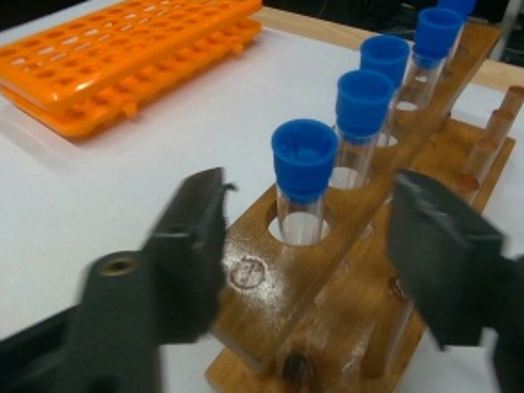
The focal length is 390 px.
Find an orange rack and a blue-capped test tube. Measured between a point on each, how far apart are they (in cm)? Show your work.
Orange rack: at (80, 73), depth ≈ 29.7 cm
Blue-capped test tube: at (304, 139), depth ≈ 8.7 cm
Difference in the image plane ≈ 17.0 cm
Depth difference = 29.7 - 8.7 = 21.0 cm
Total distance = √(difference in the image plane² + depth difference²) = √(17.0² + 21.0²) = 27.0 cm
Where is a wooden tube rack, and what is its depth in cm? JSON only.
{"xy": [304, 297], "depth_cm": 10.9}
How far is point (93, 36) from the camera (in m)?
0.34
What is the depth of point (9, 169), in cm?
28.8
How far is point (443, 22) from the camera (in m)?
0.15
